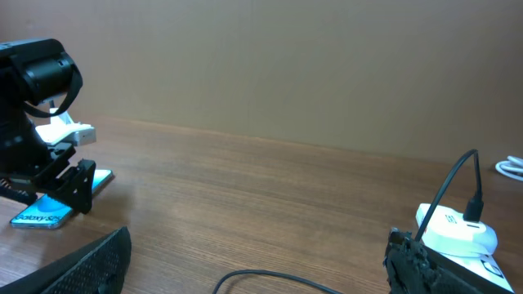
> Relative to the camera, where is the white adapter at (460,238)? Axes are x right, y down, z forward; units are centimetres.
(22.0, 10.0, 28.7)
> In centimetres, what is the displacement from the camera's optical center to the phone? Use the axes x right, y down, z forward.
(-29.4, 9.5, 36.3)
